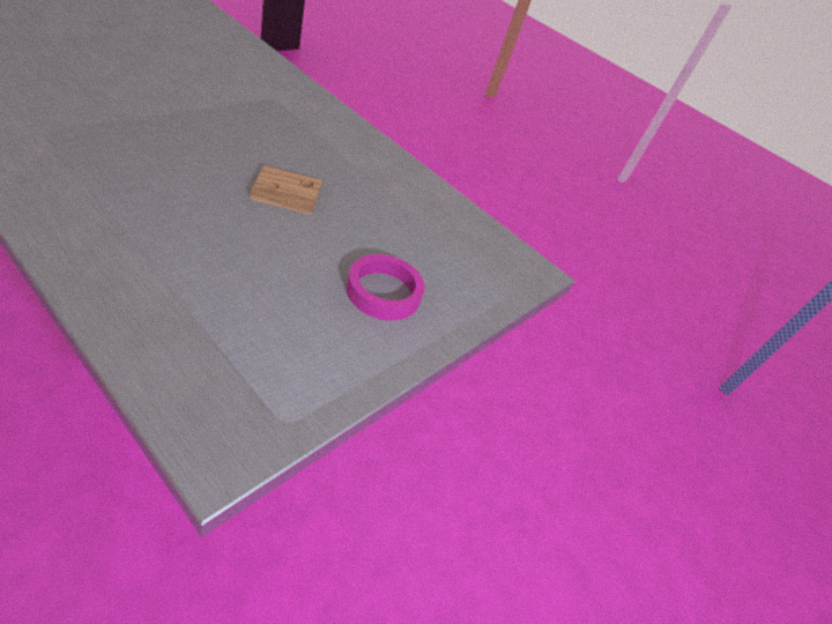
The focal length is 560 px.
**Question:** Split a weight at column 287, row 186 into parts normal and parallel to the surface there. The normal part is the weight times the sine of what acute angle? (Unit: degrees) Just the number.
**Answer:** 90

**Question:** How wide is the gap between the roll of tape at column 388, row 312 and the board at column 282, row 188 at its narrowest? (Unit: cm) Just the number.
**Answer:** 13

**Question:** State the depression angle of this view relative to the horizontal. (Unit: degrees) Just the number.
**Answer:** 43

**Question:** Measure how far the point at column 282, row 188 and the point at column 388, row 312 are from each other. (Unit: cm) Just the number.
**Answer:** 27

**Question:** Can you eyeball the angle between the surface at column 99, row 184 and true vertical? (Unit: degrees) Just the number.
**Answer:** 90

